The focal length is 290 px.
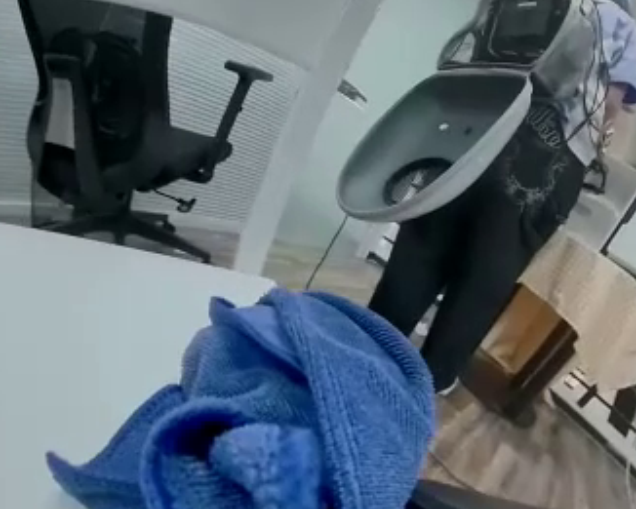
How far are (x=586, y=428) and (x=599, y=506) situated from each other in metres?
0.831

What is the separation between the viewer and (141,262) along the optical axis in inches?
9.03

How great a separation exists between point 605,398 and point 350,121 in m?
2.556

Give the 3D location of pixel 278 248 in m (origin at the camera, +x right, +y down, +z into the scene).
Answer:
(-0.240, -0.038, 1.826)

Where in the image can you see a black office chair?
(125, 119)

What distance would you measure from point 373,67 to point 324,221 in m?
1.055

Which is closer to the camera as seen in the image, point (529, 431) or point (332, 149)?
point (529, 431)

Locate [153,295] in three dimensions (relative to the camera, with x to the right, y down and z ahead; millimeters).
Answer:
(-114, 23, 195)

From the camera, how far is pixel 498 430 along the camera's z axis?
880 mm

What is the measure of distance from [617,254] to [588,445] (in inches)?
46.99

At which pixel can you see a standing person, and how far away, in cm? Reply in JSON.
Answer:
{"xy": [510, 174], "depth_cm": 61.3}

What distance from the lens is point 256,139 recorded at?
160.3cm

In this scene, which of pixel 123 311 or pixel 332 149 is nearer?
pixel 123 311

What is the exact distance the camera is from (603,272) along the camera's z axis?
66.1 centimetres

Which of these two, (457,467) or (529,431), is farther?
(529,431)

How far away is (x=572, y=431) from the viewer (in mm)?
1085

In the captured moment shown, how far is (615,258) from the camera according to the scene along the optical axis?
2.583 ft

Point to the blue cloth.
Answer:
(281, 449)

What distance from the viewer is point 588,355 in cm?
65.5

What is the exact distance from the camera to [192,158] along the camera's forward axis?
852mm
